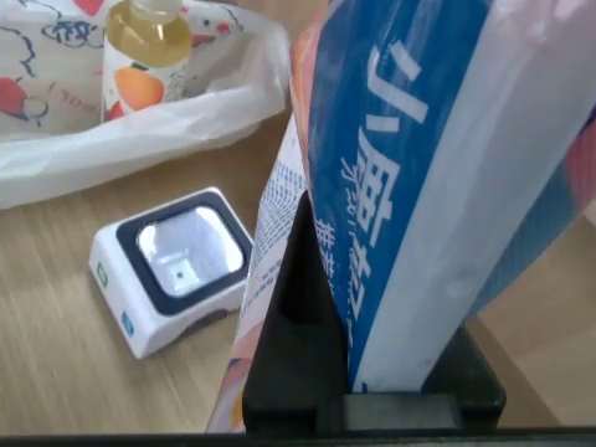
**Work out how far the point at (230, 24) is from the camera's viewpoint.
[A] 14 inches
[B] 23 inches**
[A] 14 inches

**distance camera the point at (272, 140)
[A] 11 inches
[B] 28 inches
[C] 18 inches
[D] 7 inches**
[C] 18 inches

**What's the depth of the point at (214, 31) in this frame?
[A] 14 inches
[B] 8 inches**
[A] 14 inches

**Please determine how far apart the point at (147, 174) and the point at (214, 31) are.
[A] 2 inches
[B] 5 inches
[C] 3 inches
[D] 10 inches**
[B] 5 inches

